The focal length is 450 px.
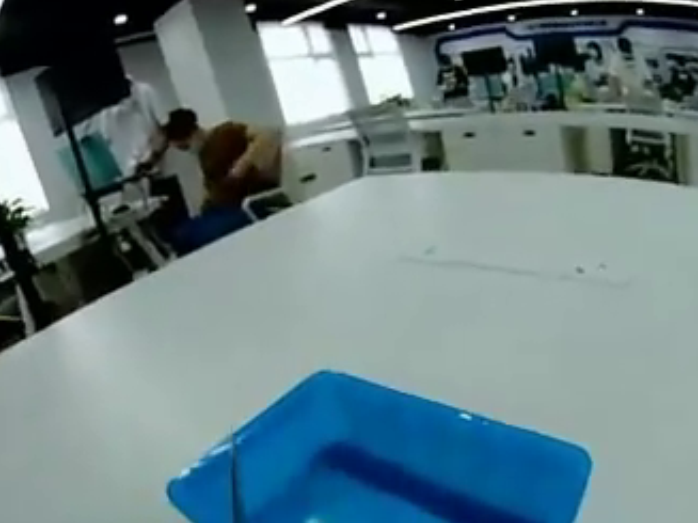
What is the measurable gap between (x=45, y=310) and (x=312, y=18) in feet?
19.10

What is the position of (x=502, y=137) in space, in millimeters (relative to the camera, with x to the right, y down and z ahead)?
(906, -725, 2447)

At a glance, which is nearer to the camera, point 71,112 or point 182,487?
point 182,487

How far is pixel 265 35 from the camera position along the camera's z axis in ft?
16.32

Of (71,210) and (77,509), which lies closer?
(77,509)

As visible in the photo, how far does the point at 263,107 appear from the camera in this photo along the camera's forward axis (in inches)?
159.78

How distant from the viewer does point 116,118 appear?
2.21 m

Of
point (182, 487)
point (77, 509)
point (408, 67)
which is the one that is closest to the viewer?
point (182, 487)

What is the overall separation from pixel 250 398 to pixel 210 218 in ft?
6.29

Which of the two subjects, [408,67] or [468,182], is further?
[408,67]

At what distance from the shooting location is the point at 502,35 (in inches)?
217.24

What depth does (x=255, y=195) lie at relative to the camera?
2.23m

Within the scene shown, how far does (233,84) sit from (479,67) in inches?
107.56

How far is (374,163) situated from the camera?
3048 mm

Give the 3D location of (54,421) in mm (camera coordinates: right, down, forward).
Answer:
(-276, 147, 341)

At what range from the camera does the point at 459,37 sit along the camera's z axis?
19.907 ft

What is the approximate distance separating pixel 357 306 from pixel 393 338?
3.32 inches

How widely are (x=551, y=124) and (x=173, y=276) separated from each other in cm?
223.7

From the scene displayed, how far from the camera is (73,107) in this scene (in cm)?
158.2

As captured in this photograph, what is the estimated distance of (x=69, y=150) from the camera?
1.69 meters

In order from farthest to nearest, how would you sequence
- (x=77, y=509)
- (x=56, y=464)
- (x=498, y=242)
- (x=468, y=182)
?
(x=468, y=182) > (x=498, y=242) > (x=56, y=464) > (x=77, y=509)

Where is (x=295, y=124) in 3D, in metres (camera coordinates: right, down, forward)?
(-0.574, -1.658, 5.276)

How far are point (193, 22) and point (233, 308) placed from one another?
12.428 ft
